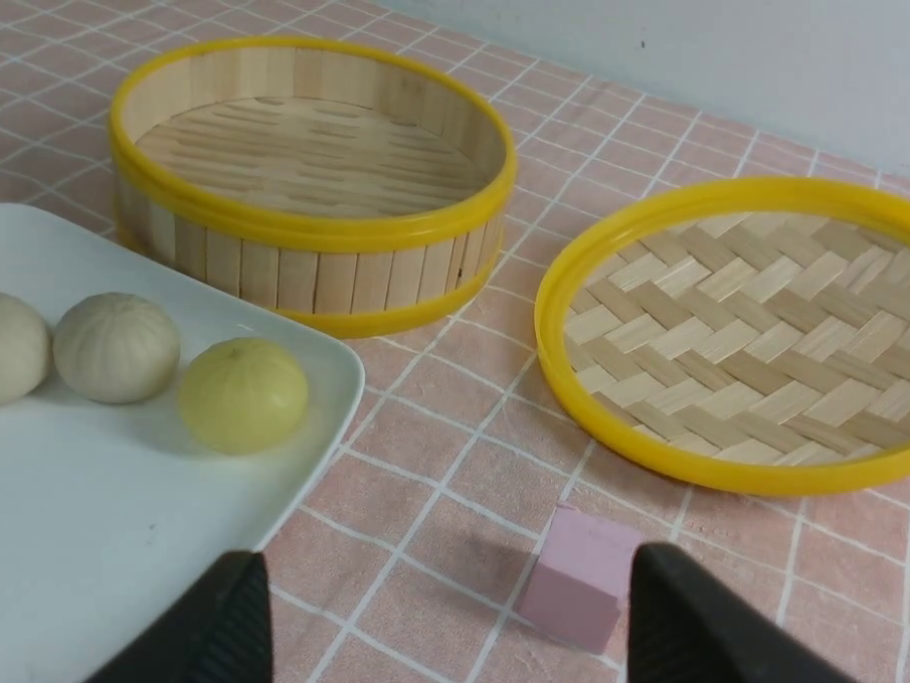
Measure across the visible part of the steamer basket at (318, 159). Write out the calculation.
Real span ≈ 22.4 cm
Edge pixels: (117, 95), (499, 248)
Span in pixels = sqrt((499 - 117)^2 + (248 - 95)^2) = 412 px
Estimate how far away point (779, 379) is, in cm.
45.3
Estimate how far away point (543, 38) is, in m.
0.80
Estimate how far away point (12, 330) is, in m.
0.38
